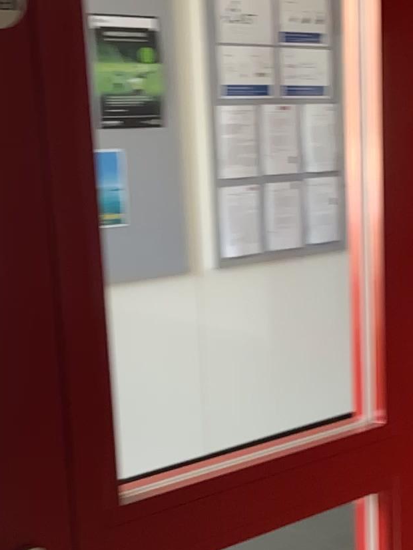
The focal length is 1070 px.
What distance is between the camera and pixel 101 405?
111 centimetres

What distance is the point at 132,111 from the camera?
14.1 feet

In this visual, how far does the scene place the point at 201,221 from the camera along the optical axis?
4540mm

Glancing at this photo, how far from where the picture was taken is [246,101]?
15.2ft

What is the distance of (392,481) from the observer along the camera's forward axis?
55.3 inches

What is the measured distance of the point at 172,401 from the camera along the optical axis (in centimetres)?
454

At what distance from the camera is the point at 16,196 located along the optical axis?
1.03m

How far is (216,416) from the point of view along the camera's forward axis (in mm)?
4713
